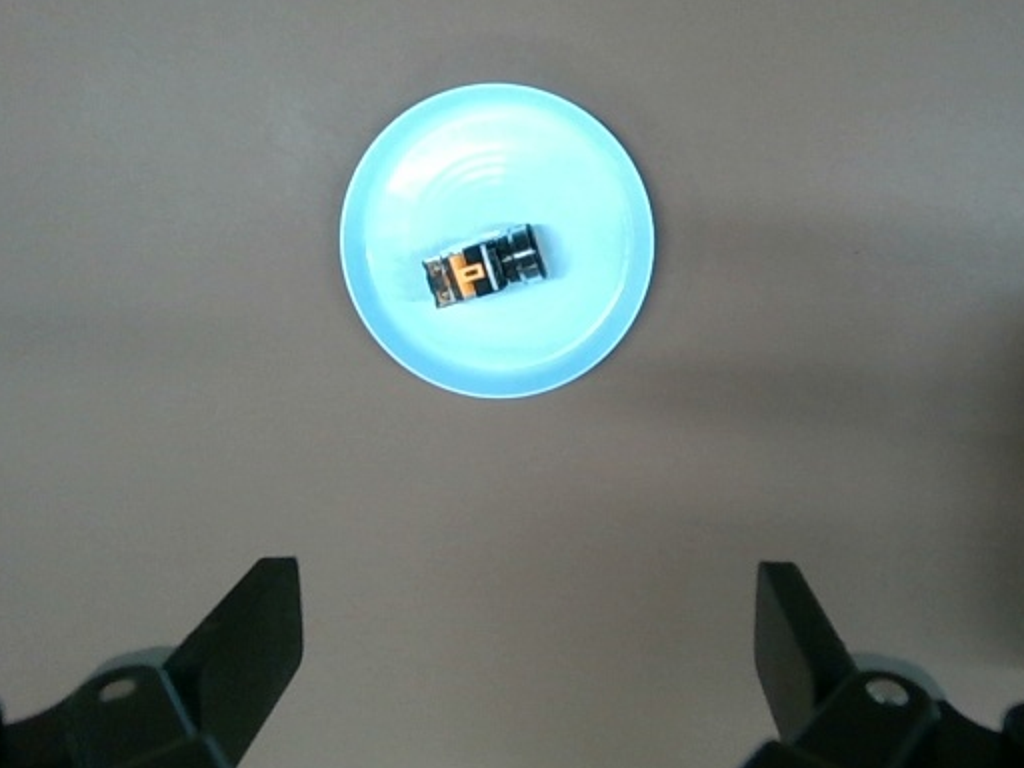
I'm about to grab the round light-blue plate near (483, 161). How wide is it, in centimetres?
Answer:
18.5 cm
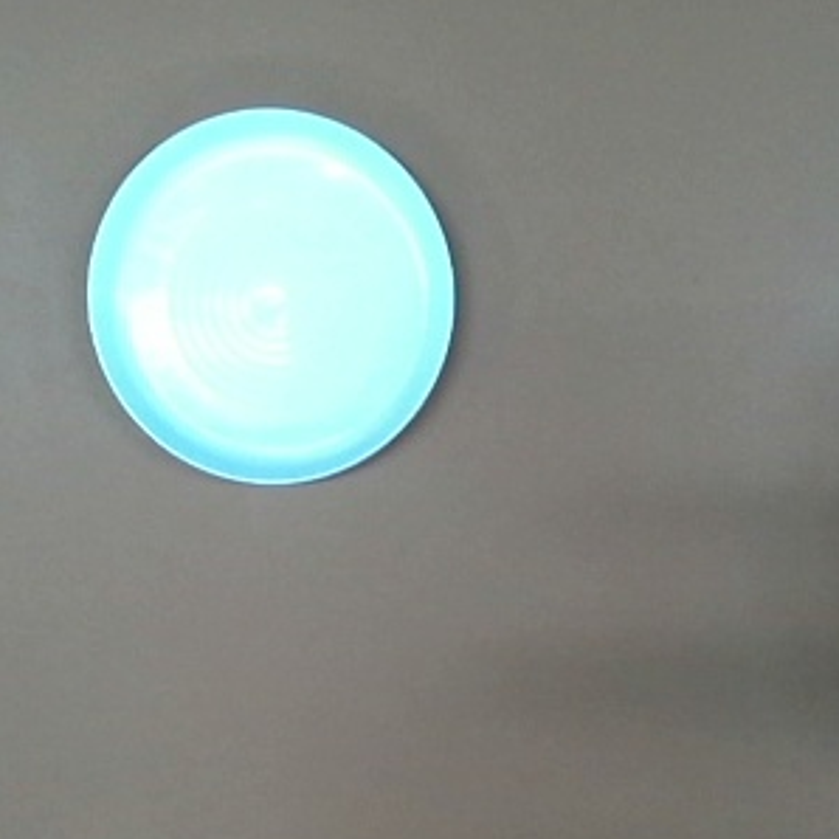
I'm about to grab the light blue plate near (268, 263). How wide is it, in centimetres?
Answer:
18.6 cm
